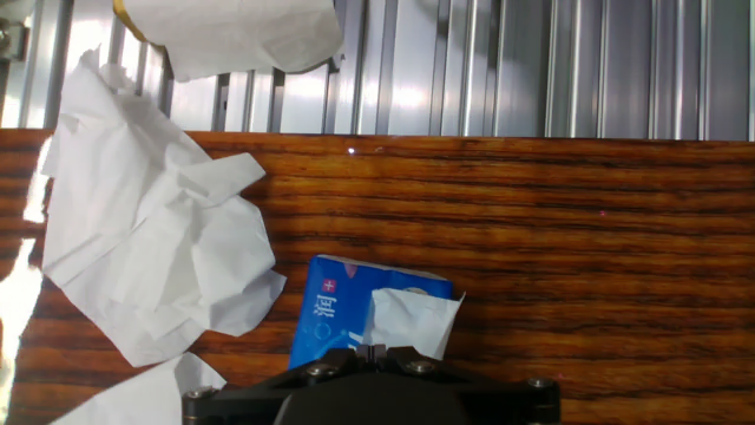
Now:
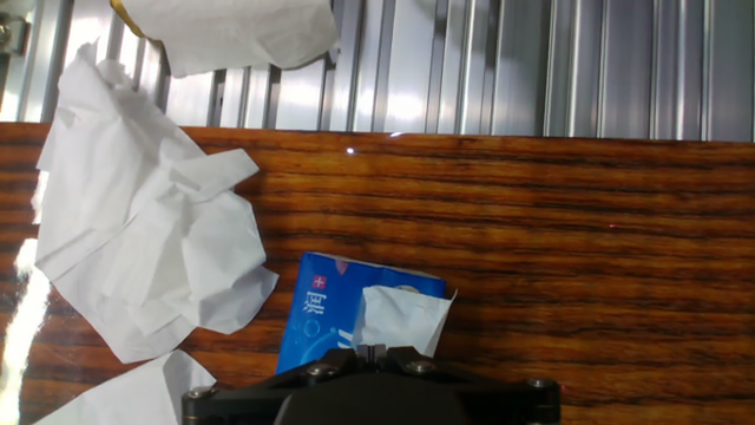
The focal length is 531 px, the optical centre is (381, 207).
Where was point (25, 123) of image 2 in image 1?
[27, 129]
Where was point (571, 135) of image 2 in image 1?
[572, 135]
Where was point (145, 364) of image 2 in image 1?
[155, 367]
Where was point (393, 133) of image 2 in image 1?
[397, 136]
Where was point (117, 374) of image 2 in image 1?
[128, 377]
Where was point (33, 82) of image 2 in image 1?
[34, 86]
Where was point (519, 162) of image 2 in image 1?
[522, 162]
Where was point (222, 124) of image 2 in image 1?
[227, 128]
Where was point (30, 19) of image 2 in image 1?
[28, 23]
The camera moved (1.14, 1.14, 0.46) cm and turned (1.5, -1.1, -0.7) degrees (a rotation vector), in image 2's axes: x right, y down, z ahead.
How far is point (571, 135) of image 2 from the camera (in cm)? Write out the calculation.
Match in image 1: (572, 135)
Lens distortion: small
Without the rotation = (572, 135) rotated by (-1.5, 1.1, 0.7) degrees = (584, 151)
Disparity in y = 151 − 135 = 16 px
Pixels from centre = 151 − 207 = -56 px
Depth = (focal length × move down − pixels from centre × move ahead) / disparity = (531 × 1.14 − (-56) × 0.46) / 16 = (605.34 − (-25.76)) / 16 = 631.1 / 16 = 39.4 cm
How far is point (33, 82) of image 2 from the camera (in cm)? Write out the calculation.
Match in image 1: (34, 86)
Lens distortion: small
Without the rotation = (34, 86) rotated by (-1.5, 1.1, 0.7) degrees = (52, 98)
Disparity in x = 52 − 33 = 19 px
Pixels from centre = 52 − 381 = -329 px
Depth = (focal length × move right − pixels from centre × move ahead) / disparity = (531 × 1.14 − (-329) × 0.46) / 19 = (605.34 − (-151.34)) / 19 = 756.68 / 19 = 39.8 cm
